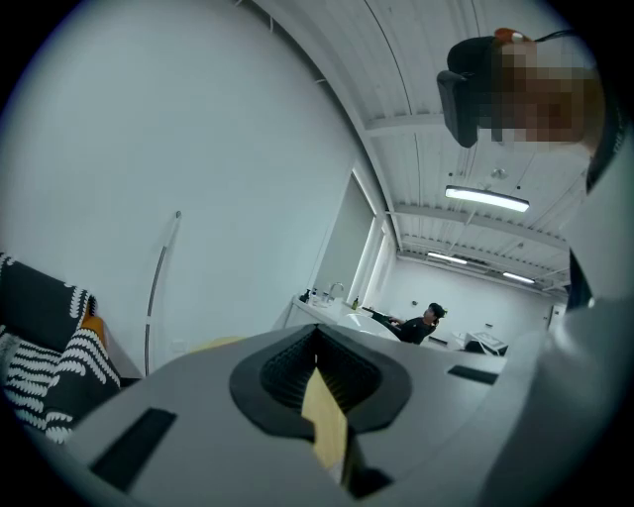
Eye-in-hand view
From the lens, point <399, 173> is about six feet away.
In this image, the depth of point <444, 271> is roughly eleven feet.
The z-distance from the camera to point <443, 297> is eleven feet.
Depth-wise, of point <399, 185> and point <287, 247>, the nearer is point <287, 247>.
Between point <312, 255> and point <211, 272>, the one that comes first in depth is point <211, 272>.
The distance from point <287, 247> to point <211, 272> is two feet.
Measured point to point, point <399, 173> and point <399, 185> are one foot apart.
